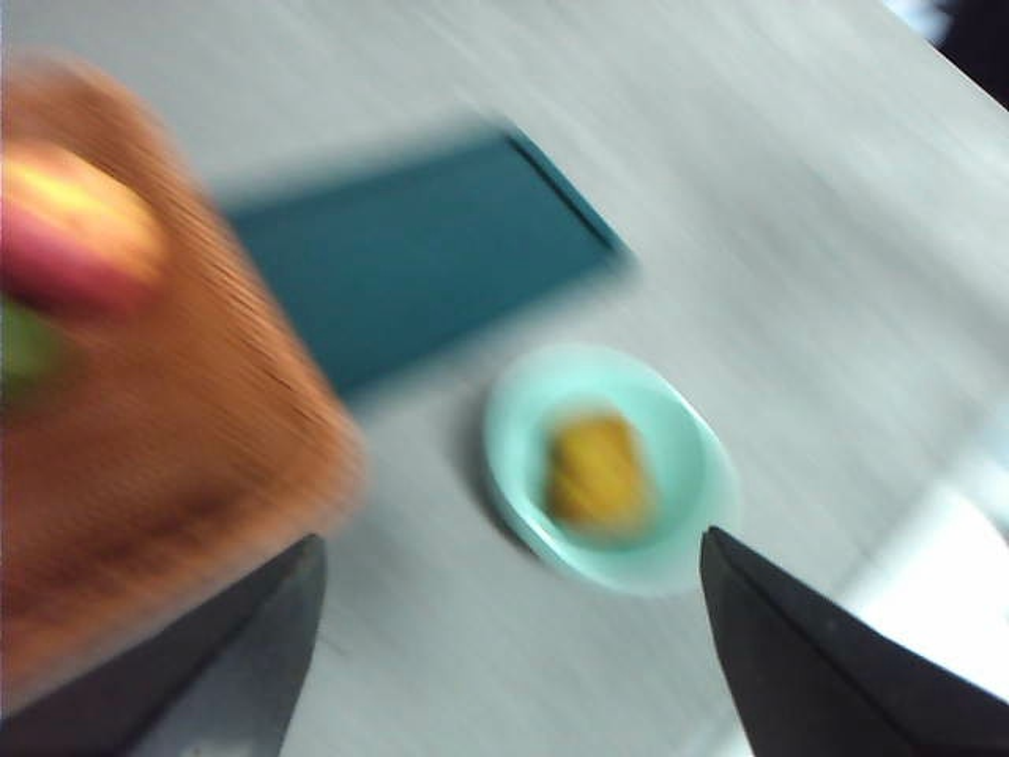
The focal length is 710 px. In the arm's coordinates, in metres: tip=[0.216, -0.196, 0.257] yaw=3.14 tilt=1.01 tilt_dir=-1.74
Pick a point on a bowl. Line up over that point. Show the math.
Bowl: at (678, 458)
Going straight down, the gripper lands: below the image
Error right in the image ≈ 0.145 m
Error up in the image ≈ 0.151 m
Image right, in the arm's axes = (cos(yaw), sin(yaw)) = (cos(3.14), sin(3.14)) = (-1.000, 0.002)
Image up, in the arm's axes = (-sin(yaw), cos(yaw)) = (-0.002, -1.000)
Move = error right * image right + error up * image up = 0.145 * (-1.000, 0.002) + 0.151 * (-0.002, -1.000) = (-0.145, -0.151) m
New position = tip + move = (0.216, -0.196) + (-0.145, -0.151) = (0.071, -0.347) m
Distance to move = sqrt((-0.145)^2 + (-0.151)^2) = 0.209 m
Lined up before the move (within 0.02 m)? 0.209 >= 0.02, so no
